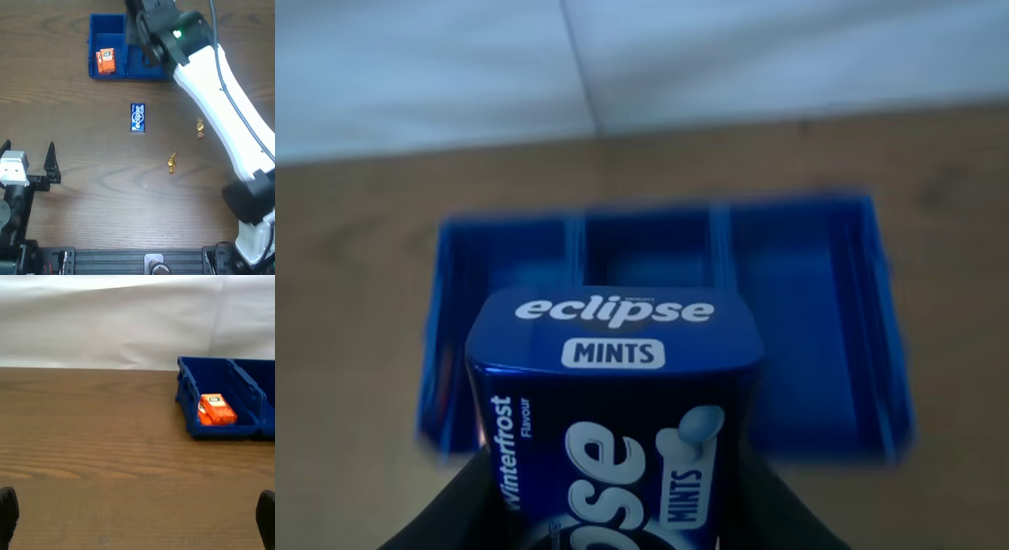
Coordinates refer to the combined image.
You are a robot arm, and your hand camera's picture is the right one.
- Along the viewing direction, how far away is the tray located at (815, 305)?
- The range from the camera to the tray located at (815, 305) is 0.390 metres.
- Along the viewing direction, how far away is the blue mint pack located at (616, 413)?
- The range from the camera to the blue mint pack located at (616, 413) is 0.060 metres.
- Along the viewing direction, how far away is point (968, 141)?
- The range from the camera to point (968, 141) is 0.434 metres.
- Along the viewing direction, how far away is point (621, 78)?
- The range from the camera to point (621, 78) is 0.384 metres.
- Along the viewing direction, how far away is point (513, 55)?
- The range from the camera to point (513, 55) is 0.360 metres.
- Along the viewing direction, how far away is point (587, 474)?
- The range from the camera to point (587, 474) is 0.064 metres.
